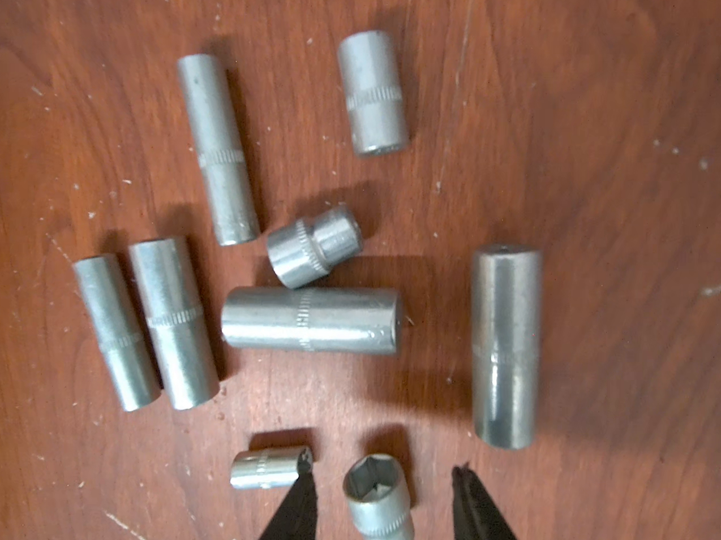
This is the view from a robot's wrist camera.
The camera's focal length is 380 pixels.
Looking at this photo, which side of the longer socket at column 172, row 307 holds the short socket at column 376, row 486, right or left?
right
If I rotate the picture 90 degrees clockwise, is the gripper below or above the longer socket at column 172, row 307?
below
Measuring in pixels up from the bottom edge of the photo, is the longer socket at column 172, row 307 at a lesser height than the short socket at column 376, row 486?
no
